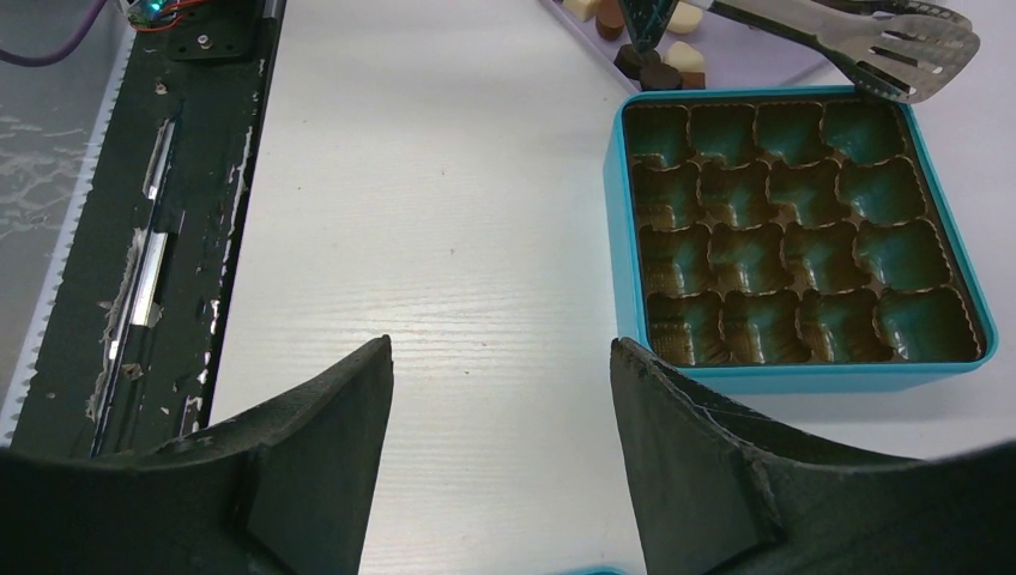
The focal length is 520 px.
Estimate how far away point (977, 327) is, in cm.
26.6
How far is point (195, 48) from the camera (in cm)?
42.3
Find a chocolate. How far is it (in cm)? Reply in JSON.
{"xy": [658, 77], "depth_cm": 38.0}
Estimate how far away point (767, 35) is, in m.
0.415
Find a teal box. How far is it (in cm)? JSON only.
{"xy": [798, 290], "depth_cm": 29.1}
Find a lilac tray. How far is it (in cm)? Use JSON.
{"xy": [753, 60], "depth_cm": 40.6}
